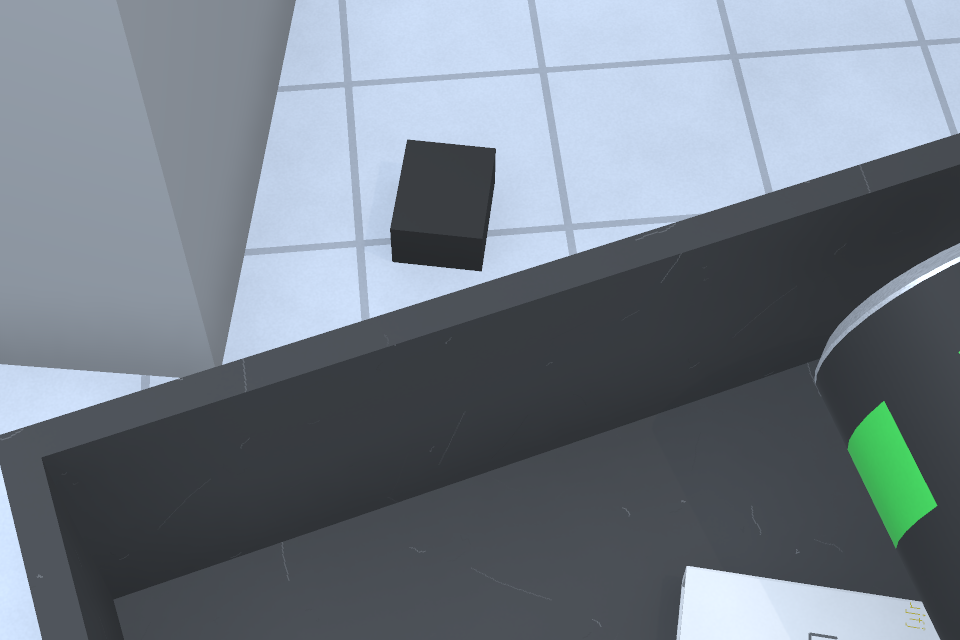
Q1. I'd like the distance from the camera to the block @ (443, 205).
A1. ~40.4 centimeters

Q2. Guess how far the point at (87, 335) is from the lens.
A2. ~37.9 centimeters

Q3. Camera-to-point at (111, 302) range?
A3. ~36.5 centimeters

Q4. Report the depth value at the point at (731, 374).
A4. ~38.2 centimeters

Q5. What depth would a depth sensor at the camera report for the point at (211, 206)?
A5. ~36.9 centimeters

